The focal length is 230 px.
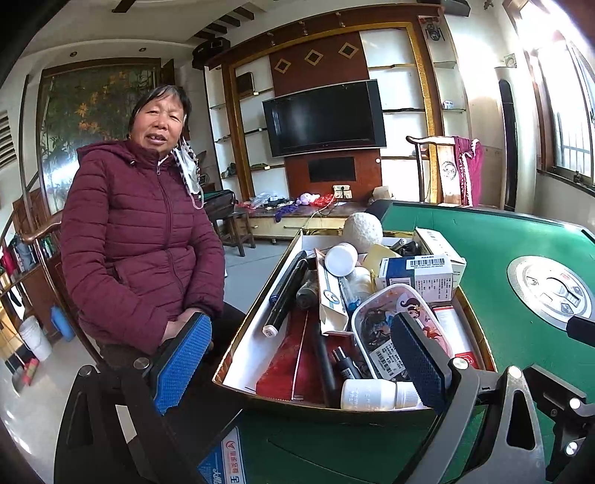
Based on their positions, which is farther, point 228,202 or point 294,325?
point 228,202

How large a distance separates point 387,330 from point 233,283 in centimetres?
171.8

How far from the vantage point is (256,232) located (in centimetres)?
238.3

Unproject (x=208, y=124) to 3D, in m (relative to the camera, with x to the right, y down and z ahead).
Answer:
(-1.164, -1.670, 2.460)

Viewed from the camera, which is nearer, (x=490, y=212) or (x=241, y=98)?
(x=490, y=212)

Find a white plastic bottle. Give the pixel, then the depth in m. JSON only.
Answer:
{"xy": [376, 395], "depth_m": 0.116}

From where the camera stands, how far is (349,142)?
6.185ft

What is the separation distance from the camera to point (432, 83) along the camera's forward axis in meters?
1.309

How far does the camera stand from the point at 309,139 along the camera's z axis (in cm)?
203.1

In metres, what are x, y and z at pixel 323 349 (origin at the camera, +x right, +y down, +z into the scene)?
(0.019, 0.075, 0.166)

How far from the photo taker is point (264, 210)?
237.6 centimetres

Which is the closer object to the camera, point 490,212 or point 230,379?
point 230,379

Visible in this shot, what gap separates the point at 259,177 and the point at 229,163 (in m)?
0.447

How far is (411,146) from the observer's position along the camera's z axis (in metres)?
1.742

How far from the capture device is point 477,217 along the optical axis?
47.6 cm

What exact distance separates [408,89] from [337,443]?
2.322 meters

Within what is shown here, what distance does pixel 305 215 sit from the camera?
6.835 ft

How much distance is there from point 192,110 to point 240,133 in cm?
99.0
